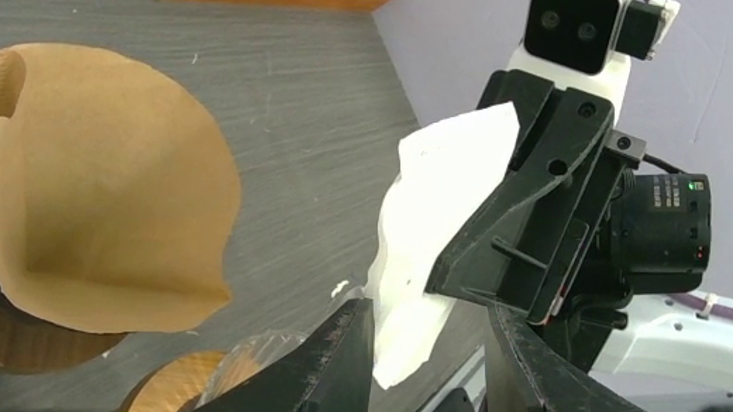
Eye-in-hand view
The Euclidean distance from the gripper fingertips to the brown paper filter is 17.4 centimeters.
